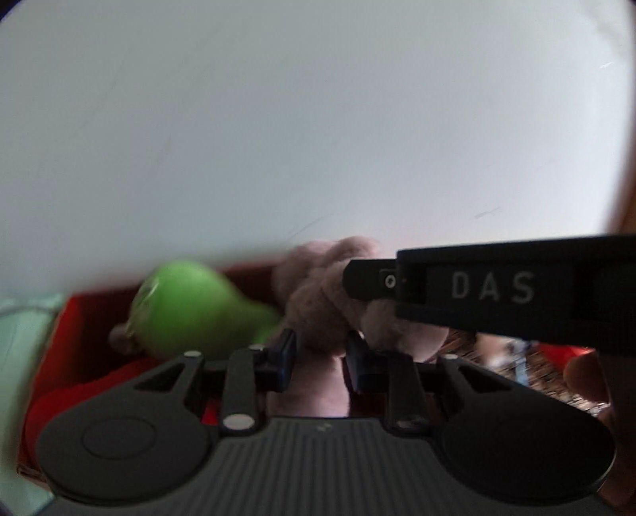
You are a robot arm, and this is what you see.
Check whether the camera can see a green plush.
yes
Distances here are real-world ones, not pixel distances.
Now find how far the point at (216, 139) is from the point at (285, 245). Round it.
approximately 11 cm
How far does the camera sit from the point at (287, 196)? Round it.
approximately 23 cm
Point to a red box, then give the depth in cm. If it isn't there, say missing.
(80, 314), 21 cm
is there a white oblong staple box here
no
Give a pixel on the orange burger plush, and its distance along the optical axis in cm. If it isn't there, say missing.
missing
